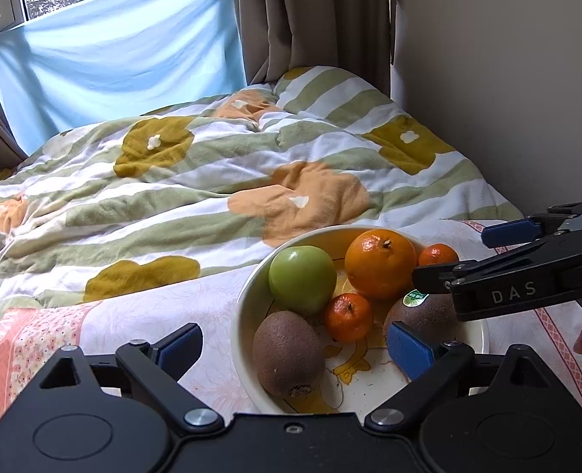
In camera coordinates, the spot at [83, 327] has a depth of 26.3 cm.
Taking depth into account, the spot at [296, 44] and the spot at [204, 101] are 39.5 cm apart.
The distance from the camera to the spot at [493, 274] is 11.9 cm.
